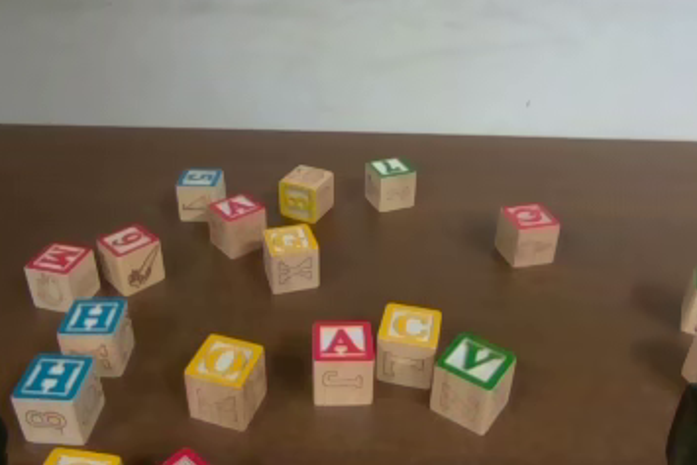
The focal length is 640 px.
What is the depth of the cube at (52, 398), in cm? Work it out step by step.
Physical size ≈ 4.3 cm
Edges: (12, 396), (102, 402)
Size in the image = √((102 - 12)² + (402 - 396)²) = 90 px
Distance = focal length · physical size / size in the image = 640 · 4.3 / 90 = 30.6 cm
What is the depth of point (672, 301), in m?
0.395
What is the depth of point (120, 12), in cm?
58.8
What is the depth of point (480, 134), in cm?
61.7
